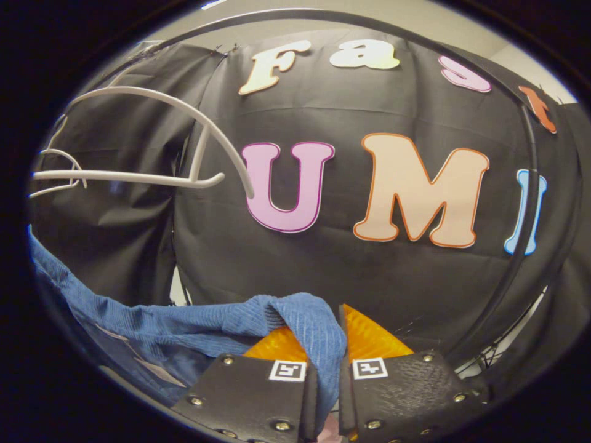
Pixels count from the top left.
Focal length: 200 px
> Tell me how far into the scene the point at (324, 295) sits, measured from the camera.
Close to 55.4 cm.
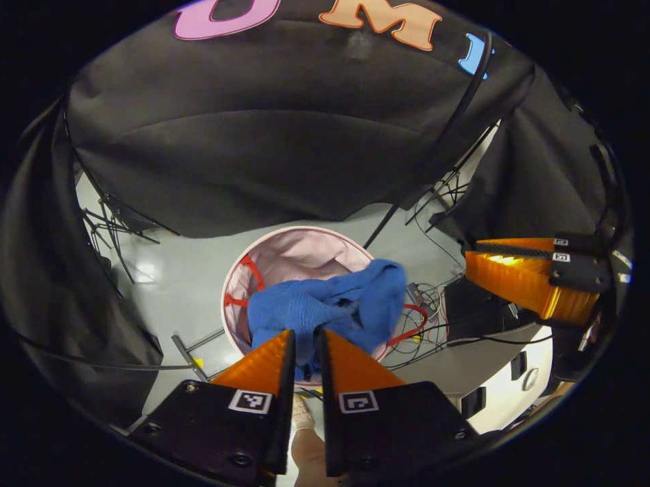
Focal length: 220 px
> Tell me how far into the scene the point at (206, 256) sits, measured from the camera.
Close to 87.1 cm.
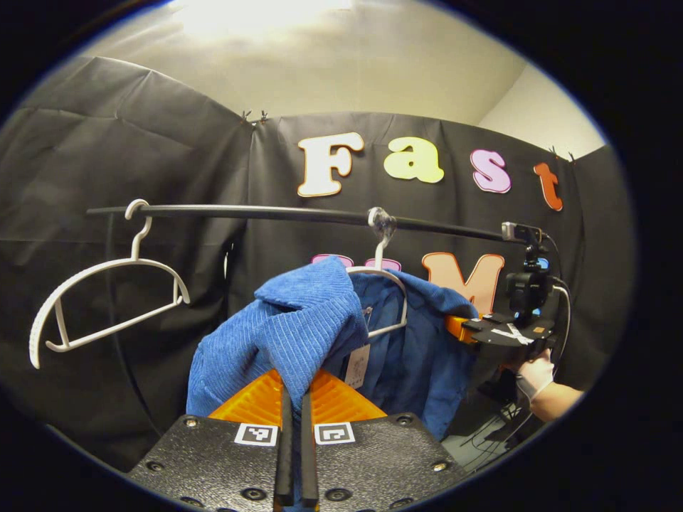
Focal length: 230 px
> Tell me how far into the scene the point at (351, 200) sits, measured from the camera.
Close to 80.9 cm.
